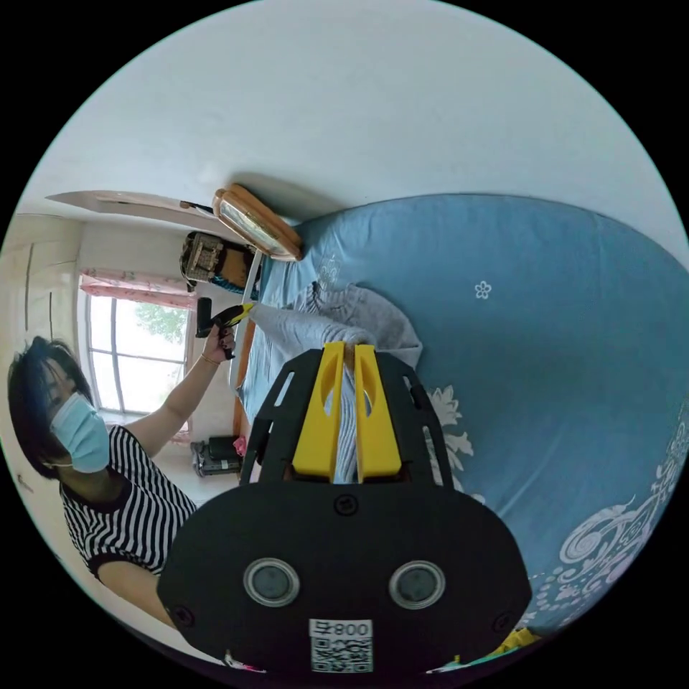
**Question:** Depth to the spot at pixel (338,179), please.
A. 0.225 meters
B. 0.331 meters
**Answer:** B.

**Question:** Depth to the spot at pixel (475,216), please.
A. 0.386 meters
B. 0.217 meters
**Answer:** B.

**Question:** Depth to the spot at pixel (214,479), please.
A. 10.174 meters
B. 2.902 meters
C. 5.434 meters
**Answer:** B.

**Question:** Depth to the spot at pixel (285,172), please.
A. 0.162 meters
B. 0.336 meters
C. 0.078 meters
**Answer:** B.

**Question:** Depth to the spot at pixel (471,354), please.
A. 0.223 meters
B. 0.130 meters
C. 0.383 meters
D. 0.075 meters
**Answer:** A.

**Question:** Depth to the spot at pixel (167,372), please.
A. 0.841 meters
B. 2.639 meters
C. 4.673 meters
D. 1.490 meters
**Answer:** B.

